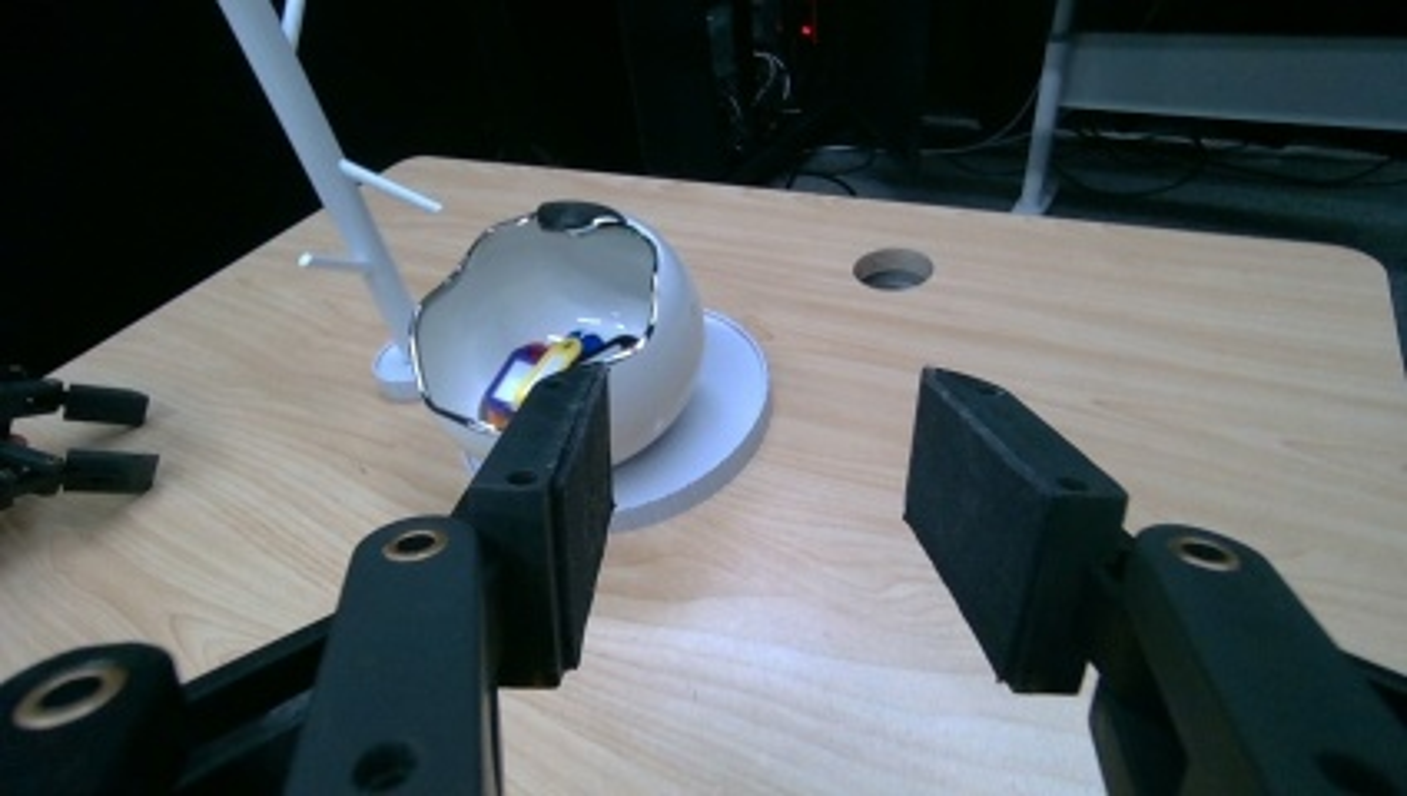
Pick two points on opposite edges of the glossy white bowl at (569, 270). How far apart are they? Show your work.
True size: about 13.9 cm
Edge pixels: (413, 333), (701, 333)
Apparent size = 701 - 413 = 288 px
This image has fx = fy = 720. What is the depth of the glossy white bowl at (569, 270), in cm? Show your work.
Distance from the camera = focal length * true size / apparent size = 720 * 13.9 / 288 = 34.8 cm
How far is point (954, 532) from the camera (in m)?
0.09
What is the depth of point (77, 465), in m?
0.38
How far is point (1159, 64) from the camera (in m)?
1.38
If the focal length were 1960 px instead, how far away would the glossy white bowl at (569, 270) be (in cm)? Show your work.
Distance from the camera = focal length * true size / apparent size = 1960 * 13.9 / 288 = 94.6 cm
